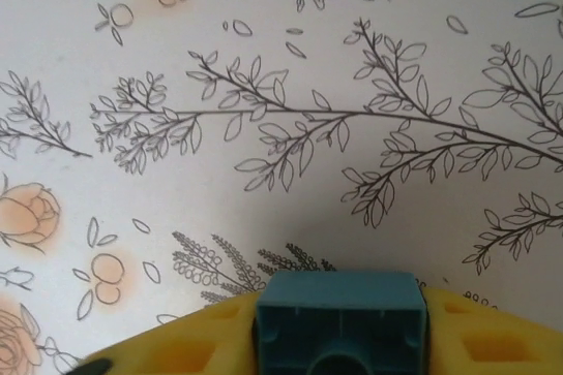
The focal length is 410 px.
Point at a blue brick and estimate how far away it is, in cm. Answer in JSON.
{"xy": [342, 342], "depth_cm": 7.5}
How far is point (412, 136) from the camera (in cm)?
9.4
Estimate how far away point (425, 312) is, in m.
0.074
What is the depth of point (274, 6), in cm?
9.5
